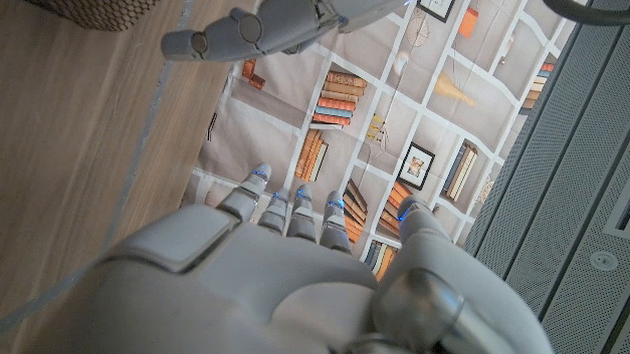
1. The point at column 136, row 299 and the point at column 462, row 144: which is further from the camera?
The point at column 462, row 144.
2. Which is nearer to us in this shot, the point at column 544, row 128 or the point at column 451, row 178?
The point at column 451, row 178.
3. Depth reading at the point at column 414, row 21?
~59.6 centimeters.
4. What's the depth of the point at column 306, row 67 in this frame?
~56.6 centimeters.
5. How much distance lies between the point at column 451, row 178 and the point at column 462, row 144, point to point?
~9.8 centimeters.
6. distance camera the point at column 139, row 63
~23.0 centimeters.
